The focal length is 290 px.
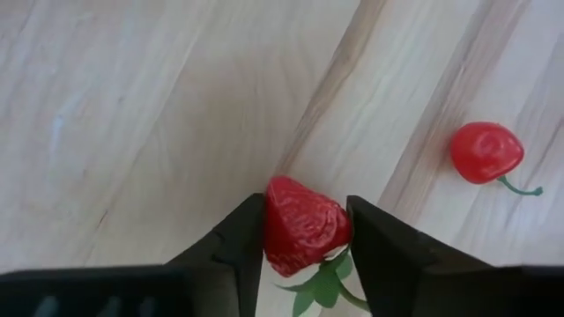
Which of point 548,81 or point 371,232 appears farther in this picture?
point 548,81

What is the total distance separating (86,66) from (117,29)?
0.051 feet

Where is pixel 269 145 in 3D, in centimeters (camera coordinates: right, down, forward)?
(-0.6, -0.6, 10.8)

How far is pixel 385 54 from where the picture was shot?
4.52 inches

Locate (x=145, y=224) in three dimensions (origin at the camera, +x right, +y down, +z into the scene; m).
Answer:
(-0.050, 0.023, 0.102)

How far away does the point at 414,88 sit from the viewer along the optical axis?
0.119 metres

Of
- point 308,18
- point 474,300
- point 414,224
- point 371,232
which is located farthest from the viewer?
point 414,224

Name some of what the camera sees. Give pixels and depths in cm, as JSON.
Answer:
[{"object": "thin green stem", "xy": [538, 191], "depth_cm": 14.1}]

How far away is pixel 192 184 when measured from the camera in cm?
10.4

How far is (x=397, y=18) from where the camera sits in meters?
0.114

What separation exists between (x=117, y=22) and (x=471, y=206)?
0.163m

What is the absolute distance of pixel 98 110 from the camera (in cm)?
9.4

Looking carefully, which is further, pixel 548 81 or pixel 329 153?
pixel 548 81

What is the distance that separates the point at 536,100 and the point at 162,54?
16.6 centimetres

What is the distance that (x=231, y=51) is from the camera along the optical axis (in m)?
0.101

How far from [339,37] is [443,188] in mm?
81

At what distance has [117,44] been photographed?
9.3 cm

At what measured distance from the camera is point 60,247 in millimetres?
96
